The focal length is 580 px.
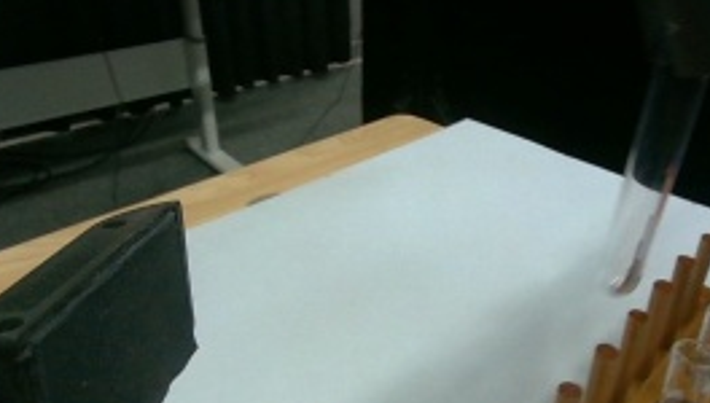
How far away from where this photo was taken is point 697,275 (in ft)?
0.967

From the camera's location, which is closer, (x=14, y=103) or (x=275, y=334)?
(x=275, y=334)

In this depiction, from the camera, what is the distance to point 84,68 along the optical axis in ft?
5.278

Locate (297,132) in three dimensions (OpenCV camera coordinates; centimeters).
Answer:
(-20.2, -24.6, 211.8)

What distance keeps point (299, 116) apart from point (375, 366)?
1.965 m

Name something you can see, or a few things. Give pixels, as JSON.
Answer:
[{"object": "open glass tube", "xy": [695, 380]}]

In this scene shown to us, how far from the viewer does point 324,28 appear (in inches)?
101.04

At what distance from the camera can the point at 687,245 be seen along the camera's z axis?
429mm

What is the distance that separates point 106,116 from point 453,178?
1901 millimetres

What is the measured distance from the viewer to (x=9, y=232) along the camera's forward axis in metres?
1.574

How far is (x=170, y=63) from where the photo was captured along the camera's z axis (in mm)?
1754

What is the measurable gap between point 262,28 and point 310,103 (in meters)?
0.358

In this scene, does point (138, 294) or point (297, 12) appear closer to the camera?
point (138, 294)

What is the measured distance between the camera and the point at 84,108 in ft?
5.427

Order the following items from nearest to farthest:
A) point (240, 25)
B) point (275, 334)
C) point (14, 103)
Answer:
point (275, 334), point (14, 103), point (240, 25)

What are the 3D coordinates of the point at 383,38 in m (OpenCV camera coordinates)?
(0.077, -0.427, 1.531)

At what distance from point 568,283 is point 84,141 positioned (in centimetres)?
199.5

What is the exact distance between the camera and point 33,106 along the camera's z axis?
5.160 ft
